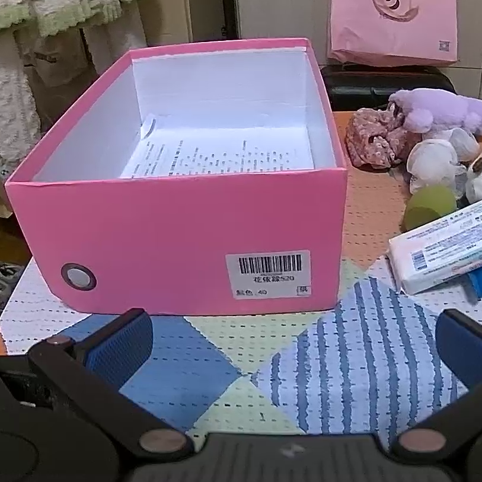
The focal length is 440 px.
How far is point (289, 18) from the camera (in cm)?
108.9
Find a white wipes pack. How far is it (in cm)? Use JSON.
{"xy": [447, 252], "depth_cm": 28.0}
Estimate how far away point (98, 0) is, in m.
0.91
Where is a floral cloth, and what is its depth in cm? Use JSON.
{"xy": [370, 137], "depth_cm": 43.0}
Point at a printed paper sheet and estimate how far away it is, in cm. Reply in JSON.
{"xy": [219, 155], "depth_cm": 46.2}
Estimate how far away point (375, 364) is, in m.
0.25
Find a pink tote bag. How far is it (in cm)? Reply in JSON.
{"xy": [391, 9], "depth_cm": 96.2}
